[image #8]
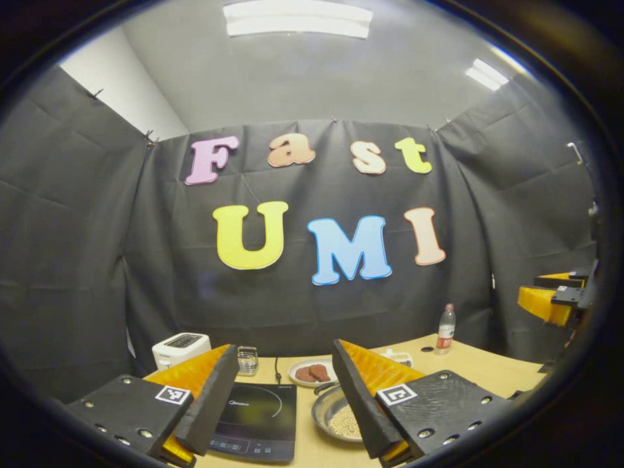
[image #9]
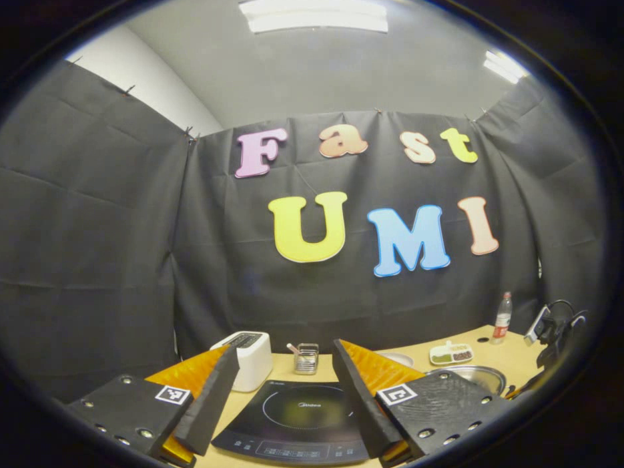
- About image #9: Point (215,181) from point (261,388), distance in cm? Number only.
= 111.5
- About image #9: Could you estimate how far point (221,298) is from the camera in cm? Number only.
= 89.9
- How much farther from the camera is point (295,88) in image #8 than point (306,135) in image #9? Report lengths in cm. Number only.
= 77.9
